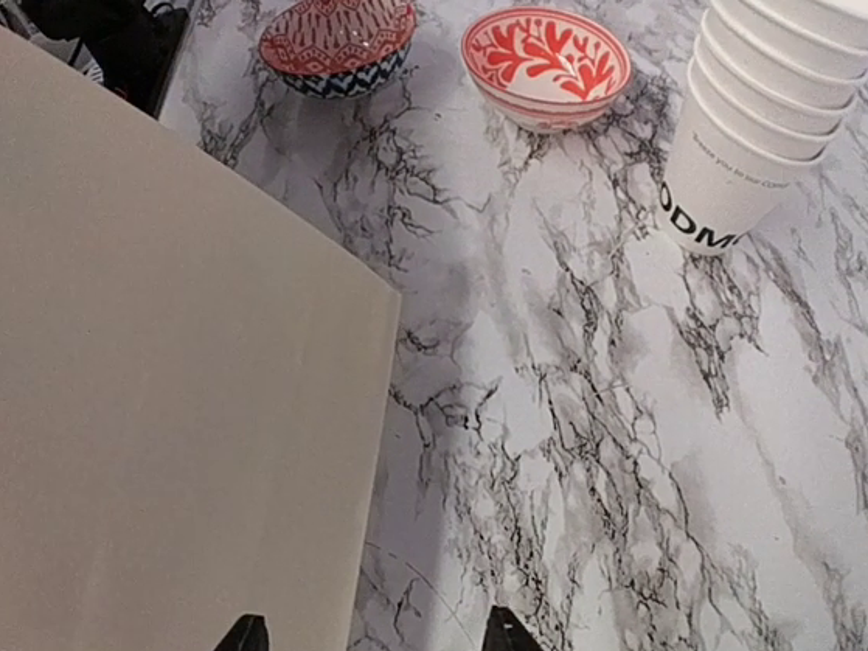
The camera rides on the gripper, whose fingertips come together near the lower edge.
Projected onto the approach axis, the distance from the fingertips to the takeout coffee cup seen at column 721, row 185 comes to 18.6 centimetres.
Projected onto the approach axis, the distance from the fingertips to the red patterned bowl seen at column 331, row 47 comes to 40.1 centimetres.
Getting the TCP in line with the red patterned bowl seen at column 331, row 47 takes 3.0 centimetres left and 15.7 centimetres up.
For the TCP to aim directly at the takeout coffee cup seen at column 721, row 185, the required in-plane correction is 18.5 centimetres right and 7.4 centimetres up.
